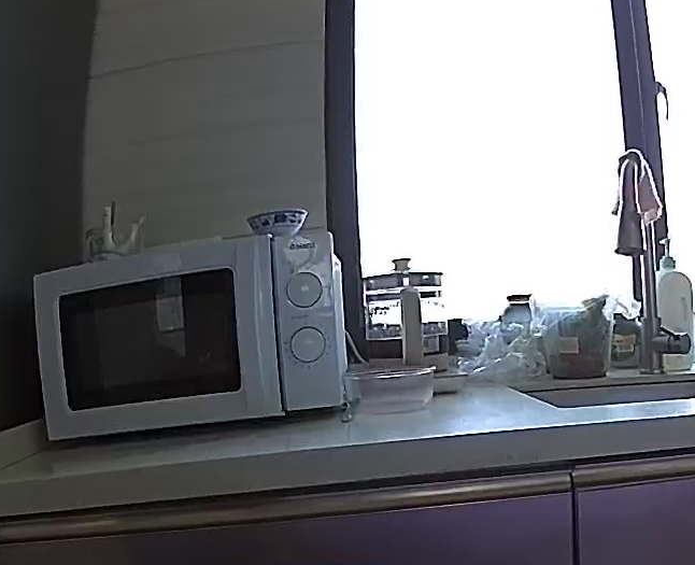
**Guess how far pixel [428, 67] is from the lens. Give it in metres.**
Roughly 1.48 m.

**Guess how far pixel [586, 213] is from the lens. Give it in metres.**
Roughly 1.44 m.

**Guess how far pixel [470, 110] is from the lens. Give it in metres.**
Roughly 1.47 m.

**Guess how far pixel [125, 522] is from the lens. Give it in metres.**
Roughly 0.69 m.

**Guess how far pixel [680, 240] is from the lens. Give it in metres.**
Roughly 1.37 m.

**Guess how far pixel [143, 155] is from the lens. Give it in metres.**
Roughly 1.33 m.

**Find the real distance, not the image one, between pixel [428, 67] and pixel [586, 213]. Give it in metres.**
Roughly 0.50 m.

